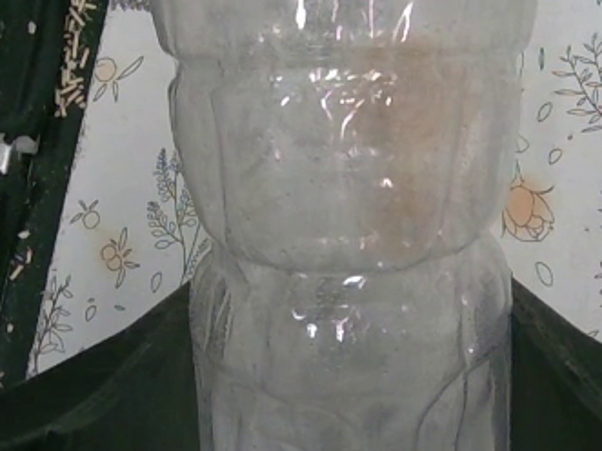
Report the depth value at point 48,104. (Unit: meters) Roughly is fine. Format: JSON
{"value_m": 0.26}

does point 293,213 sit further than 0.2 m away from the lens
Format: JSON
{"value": false}

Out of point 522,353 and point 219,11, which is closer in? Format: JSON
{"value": "point 219,11"}

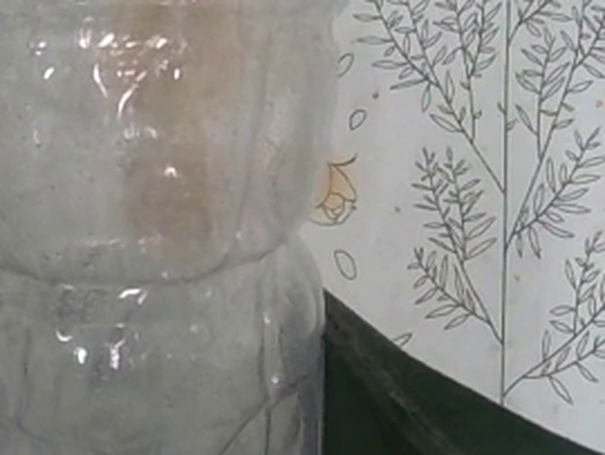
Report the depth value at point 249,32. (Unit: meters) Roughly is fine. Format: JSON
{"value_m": 0.09}

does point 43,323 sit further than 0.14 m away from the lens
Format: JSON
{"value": false}

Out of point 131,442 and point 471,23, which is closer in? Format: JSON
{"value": "point 131,442"}

